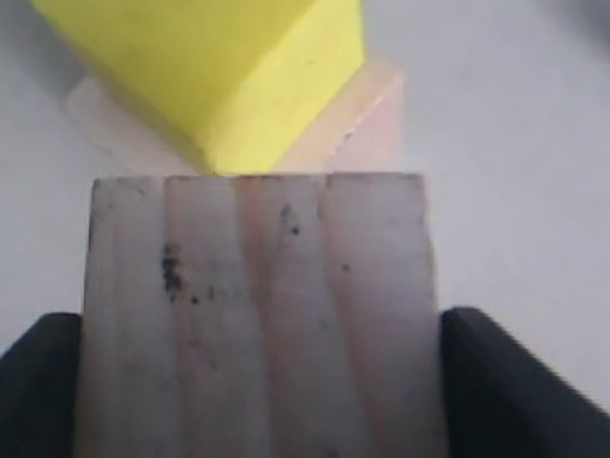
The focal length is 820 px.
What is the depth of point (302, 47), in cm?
20.6
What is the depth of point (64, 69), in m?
0.366
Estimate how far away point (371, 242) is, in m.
0.110
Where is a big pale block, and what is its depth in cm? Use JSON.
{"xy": [206, 426], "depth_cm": 8.5}
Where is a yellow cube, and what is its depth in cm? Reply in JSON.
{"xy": [206, 5], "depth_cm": 19.9}
